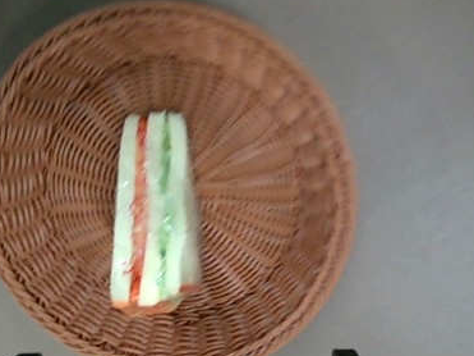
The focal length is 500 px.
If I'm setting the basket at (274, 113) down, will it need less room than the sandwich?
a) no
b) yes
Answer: a
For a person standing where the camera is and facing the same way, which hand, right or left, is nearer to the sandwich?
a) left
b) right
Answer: a
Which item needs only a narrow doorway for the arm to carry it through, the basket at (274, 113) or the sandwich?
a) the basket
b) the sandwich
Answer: b
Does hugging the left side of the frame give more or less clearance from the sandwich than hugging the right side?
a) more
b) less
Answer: b
